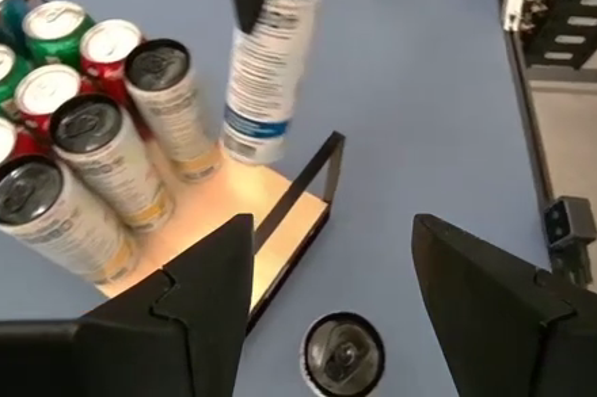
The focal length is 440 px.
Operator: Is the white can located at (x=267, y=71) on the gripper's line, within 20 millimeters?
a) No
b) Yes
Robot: a
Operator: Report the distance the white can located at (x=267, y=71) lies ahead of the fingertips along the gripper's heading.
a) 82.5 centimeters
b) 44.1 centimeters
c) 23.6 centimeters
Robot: c
